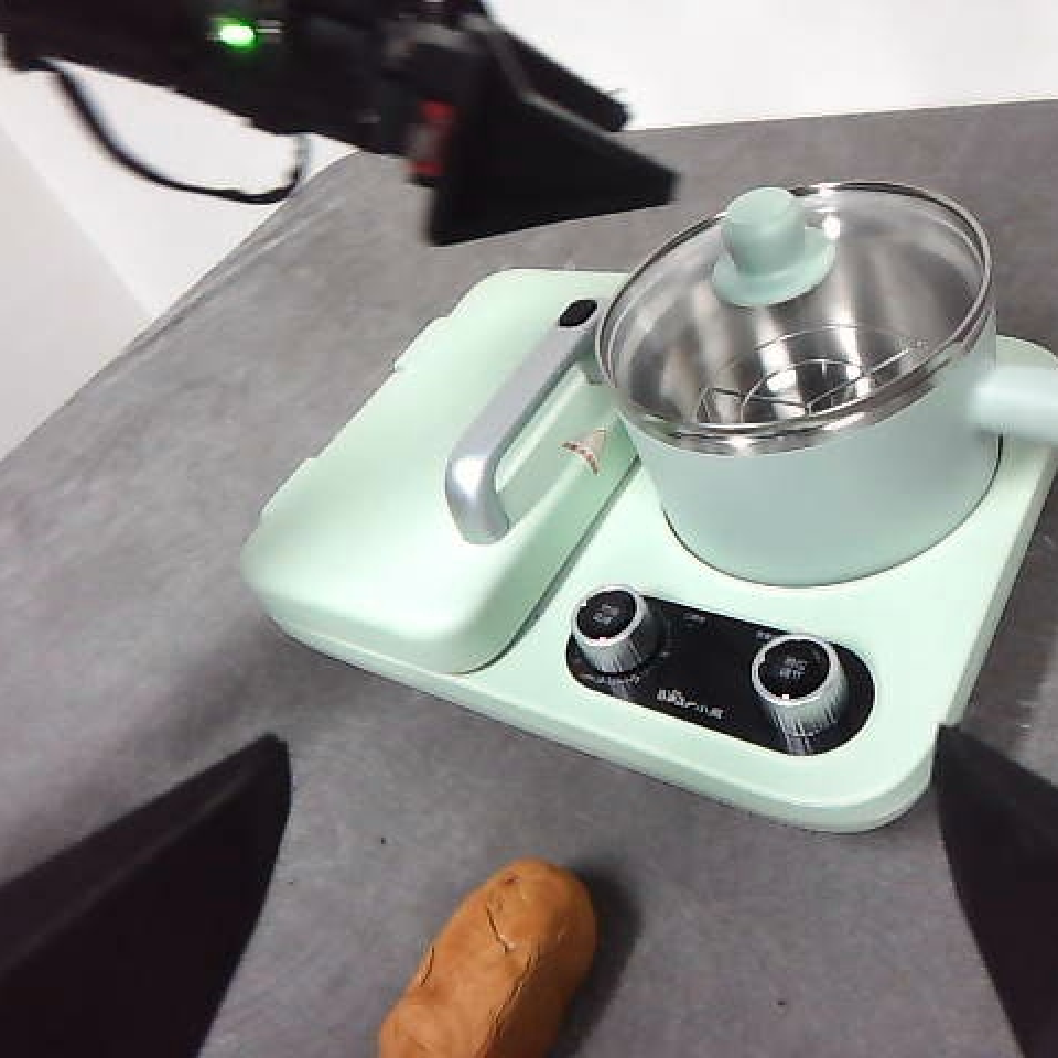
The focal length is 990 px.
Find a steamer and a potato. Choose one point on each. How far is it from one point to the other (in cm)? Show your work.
Steamer: pixel (825, 474), depth ≈ 36.4 cm
Potato: pixel (492, 962), depth ≈ 35.5 cm
Offset across the image ≈ 21.2 cm
Depth offset = 36.4 − 35.5 = 0.9 cm
Total distance = √(offset across the image² + depth offset²) = √(21.2² + 0.9²) = 21.2 cm
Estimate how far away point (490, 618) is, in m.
0.43
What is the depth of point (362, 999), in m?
0.42
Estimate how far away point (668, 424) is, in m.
0.38
